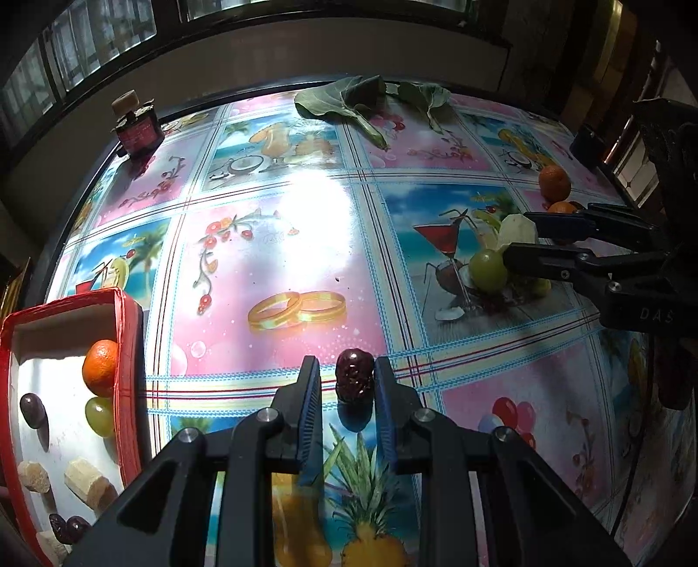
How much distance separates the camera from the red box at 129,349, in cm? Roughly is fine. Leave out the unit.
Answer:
11
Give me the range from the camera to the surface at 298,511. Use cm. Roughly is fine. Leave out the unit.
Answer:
10
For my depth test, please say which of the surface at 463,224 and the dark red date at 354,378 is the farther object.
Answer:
surface at 463,224
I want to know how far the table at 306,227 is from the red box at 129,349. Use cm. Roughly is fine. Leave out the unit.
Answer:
13
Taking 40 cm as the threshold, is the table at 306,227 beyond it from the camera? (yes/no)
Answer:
no
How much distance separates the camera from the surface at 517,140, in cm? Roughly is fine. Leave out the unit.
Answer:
25
